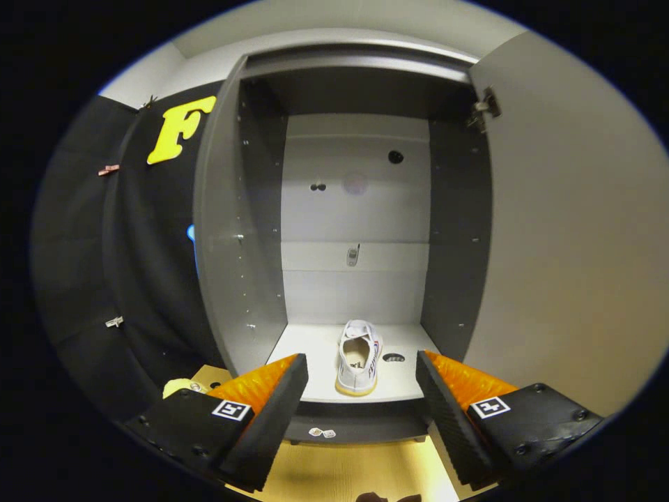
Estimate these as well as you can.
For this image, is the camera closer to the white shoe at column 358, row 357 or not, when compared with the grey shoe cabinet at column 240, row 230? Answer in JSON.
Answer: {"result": false}
